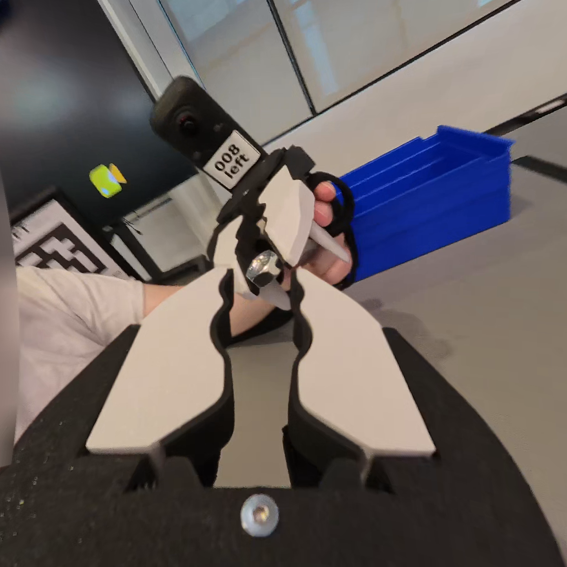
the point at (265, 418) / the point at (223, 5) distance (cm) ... 298
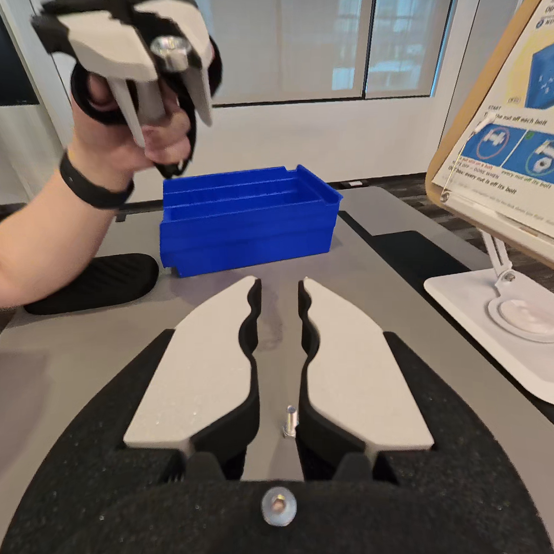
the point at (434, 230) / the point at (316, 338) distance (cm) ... 60
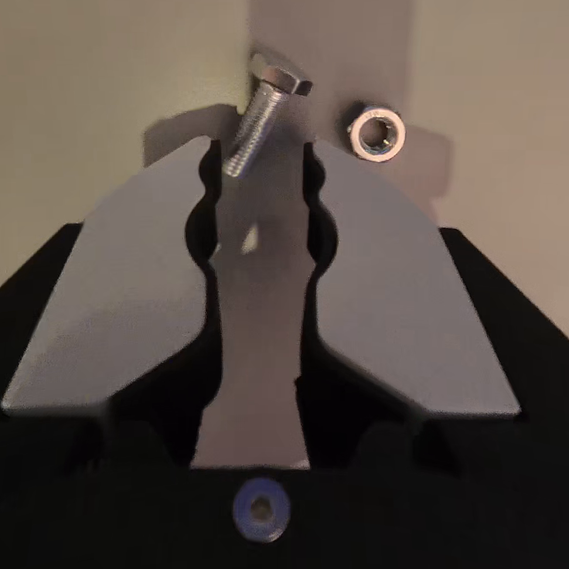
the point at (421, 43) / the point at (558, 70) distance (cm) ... 4
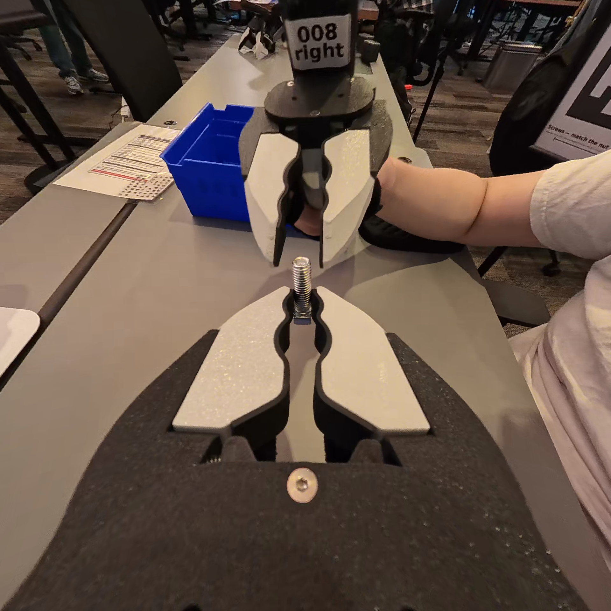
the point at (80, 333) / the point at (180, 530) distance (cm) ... 36
